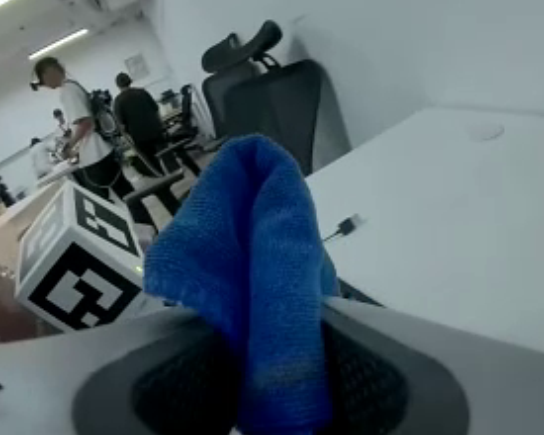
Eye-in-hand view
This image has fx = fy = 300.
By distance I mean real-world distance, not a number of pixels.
> Between pixel x=299, y=62 and pixel x=258, y=248, what's the distance? A rough figure will do.
38 inches
> Please tell me the depth of the cloth at x=246, y=261 as seen from the camera. A rough figure will do.
4 inches
> Depth estimate for pixel x=509, y=325, please. A rough figure will do.
8 inches
